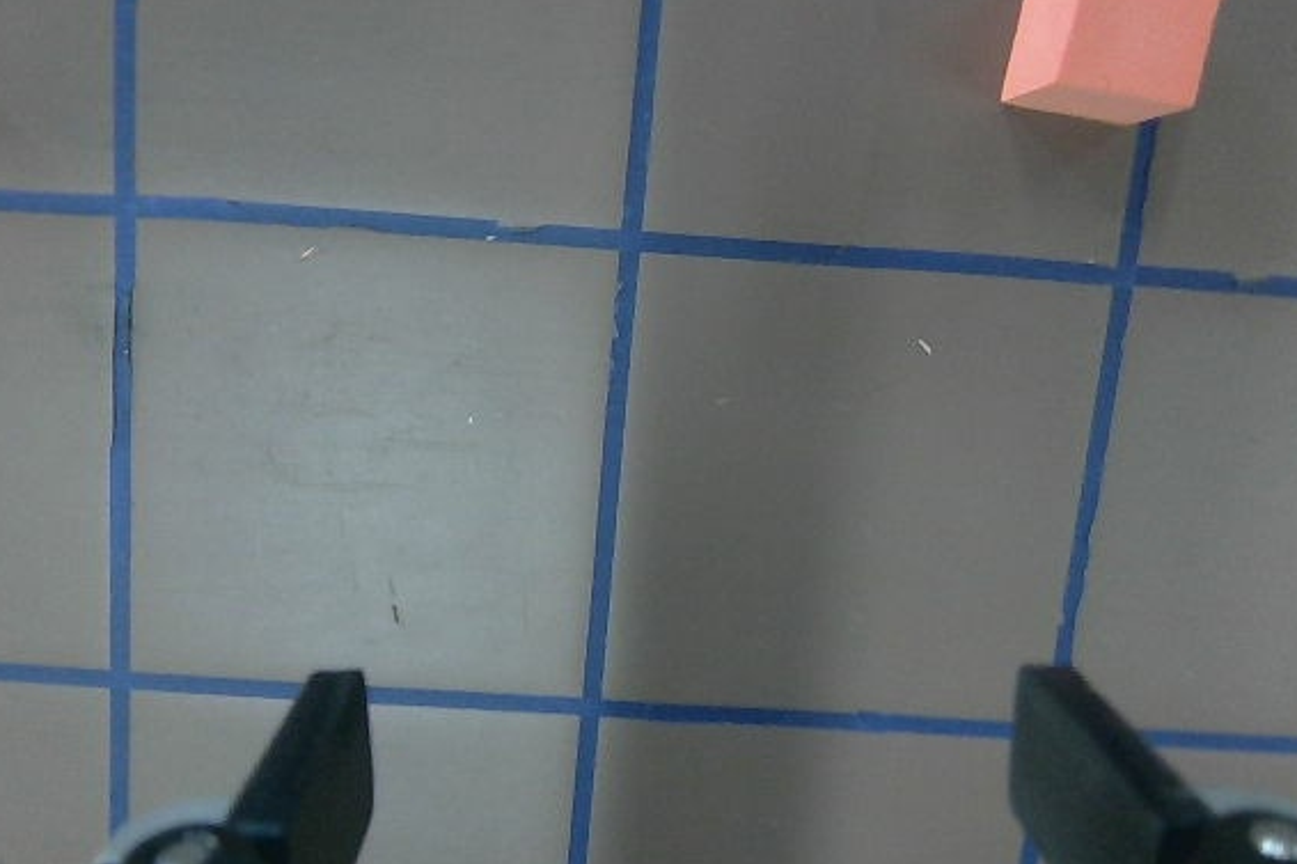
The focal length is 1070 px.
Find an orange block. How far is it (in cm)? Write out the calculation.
Pixel: (1114, 26)
Edges: (1023, 9), (1206, 51)
Size in pixels = √((1206 - 1023)² + (51 - 9)²) = 188 px
True size ≈ 8.0 cm
Depth = focal length · true size / size in pixels = 1070 · 8.0 / 188 = 45.5 cm
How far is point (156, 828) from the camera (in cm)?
55.9
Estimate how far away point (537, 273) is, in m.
0.513
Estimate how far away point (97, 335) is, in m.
0.515
